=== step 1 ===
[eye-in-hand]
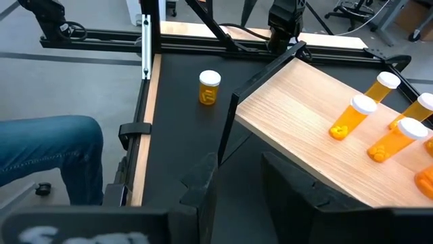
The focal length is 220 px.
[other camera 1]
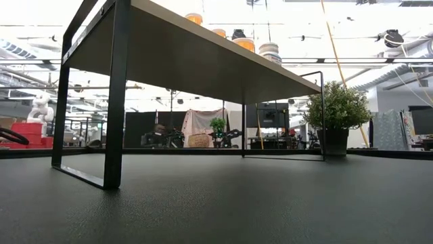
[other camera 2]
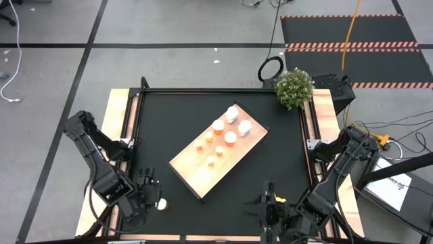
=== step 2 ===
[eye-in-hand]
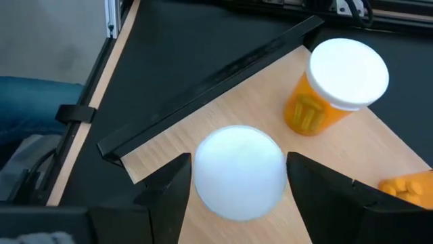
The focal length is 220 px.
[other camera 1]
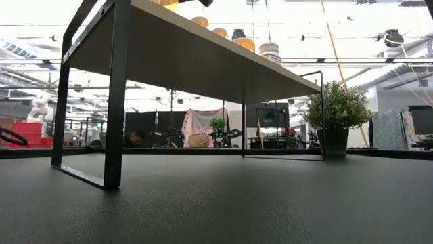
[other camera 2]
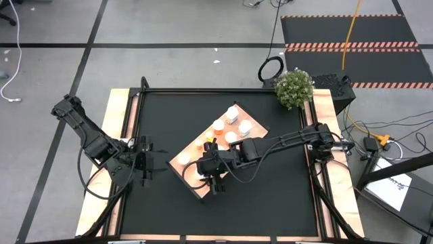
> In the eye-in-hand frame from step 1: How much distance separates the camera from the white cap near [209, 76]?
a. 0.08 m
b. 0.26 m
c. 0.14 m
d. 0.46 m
d
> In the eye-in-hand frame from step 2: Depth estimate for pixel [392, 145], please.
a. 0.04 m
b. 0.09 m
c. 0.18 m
c
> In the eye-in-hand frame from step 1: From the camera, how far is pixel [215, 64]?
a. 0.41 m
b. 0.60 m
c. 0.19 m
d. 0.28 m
b
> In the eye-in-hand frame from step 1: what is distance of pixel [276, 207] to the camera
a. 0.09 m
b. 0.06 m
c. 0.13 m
a
